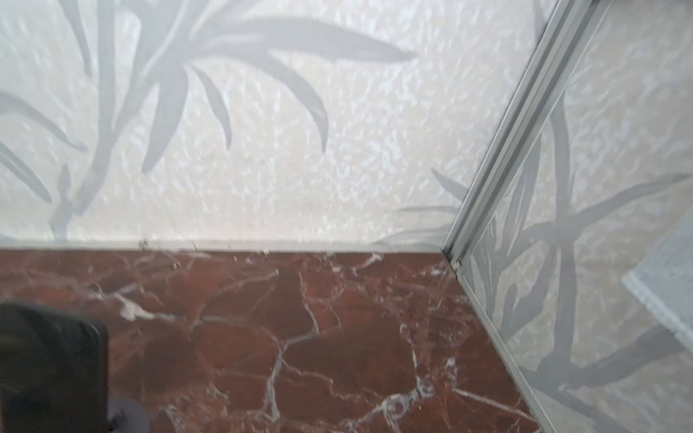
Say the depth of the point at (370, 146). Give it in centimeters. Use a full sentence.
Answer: The camera sees the point at (370, 146) at a depth of 48.2 cm.
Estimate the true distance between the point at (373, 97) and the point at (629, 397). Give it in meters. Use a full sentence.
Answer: From the point at (373, 97) to the point at (629, 397) it is 0.390 m.
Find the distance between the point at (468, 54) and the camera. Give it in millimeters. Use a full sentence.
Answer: The point at (468, 54) has a depth from the camera of 445 mm.
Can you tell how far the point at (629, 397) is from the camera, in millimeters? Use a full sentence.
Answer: The camera is separated from the point at (629, 397) by 357 mm.
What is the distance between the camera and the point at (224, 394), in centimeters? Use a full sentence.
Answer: The estimated depth of the point at (224, 394) from the camera is 31.6 cm.
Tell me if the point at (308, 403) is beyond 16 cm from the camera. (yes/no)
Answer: Yes
